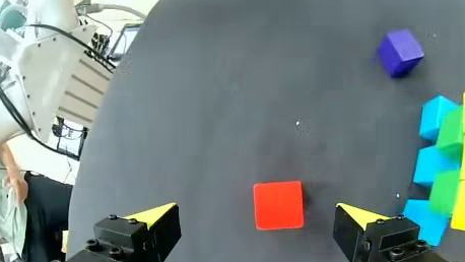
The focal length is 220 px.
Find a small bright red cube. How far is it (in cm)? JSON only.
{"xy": [276, 200], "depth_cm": 12.7}
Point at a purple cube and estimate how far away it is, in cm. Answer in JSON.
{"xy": [401, 53], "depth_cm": 14.3}
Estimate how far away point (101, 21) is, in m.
0.801
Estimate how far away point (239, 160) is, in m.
0.166
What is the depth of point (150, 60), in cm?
20.2
